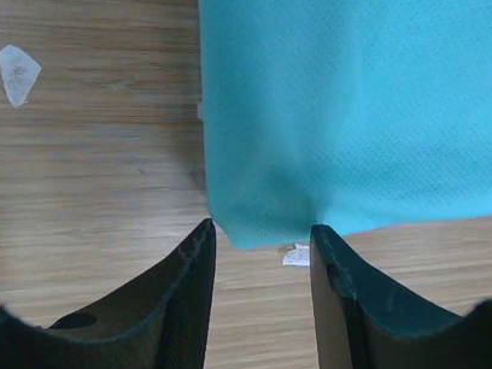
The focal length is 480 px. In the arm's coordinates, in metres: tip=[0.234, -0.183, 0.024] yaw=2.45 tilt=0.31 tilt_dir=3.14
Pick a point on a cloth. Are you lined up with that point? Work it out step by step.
Cloth: pixel (428, 50)
Where the gripper would land: (262, 221)
Gap right in the picture ≈ 0.048 m
Gap up in the picture ≈ 0.053 m
Picture right, in the arm's axes = (cos(yaw), sin(yaw)) = (cos(2.45), sin(2.45)) = (-0.770, 0.638)
Picture up, in the arm's axes = (-sin(yaw), cos(yaw)) = (-0.638, -0.770)
Move = gap right × picture right + gap up × picture up = 0.048 × (-0.770, 0.638) + 0.053 × (-0.638, -0.770) = (-0.071, -0.010) m
New position = tip + move = (0.234, -0.183) + (-0.071, -0.010) = (0.163, -0.193) m
Length of the move = √((-0.071)² + (-0.010)²) = 0.072 m
Lined up (within 0.02 m)? 0.072 ≥ 0.02, so no
